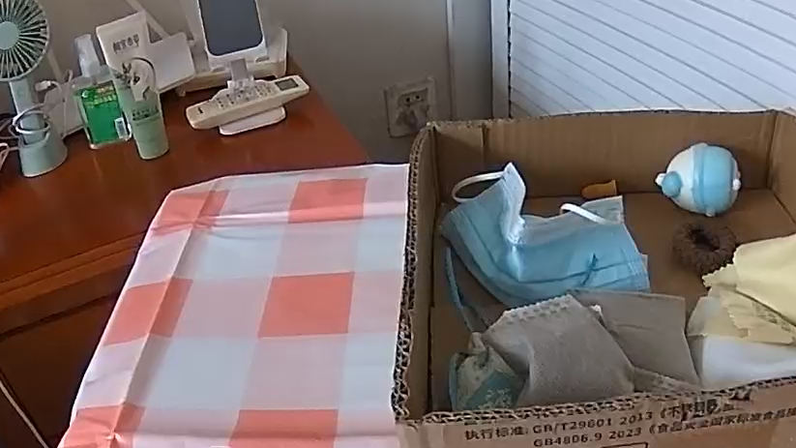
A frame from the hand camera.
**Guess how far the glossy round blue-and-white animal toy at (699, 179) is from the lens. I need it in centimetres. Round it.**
44 centimetres

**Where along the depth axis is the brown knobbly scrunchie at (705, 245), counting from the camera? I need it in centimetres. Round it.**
44 centimetres

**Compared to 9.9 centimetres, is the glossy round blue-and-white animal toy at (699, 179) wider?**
no

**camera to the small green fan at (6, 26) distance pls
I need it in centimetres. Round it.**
62 centimetres

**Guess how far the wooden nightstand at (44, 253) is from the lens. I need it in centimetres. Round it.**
59 centimetres

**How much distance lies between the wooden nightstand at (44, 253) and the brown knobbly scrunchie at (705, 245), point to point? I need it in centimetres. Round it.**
57 centimetres

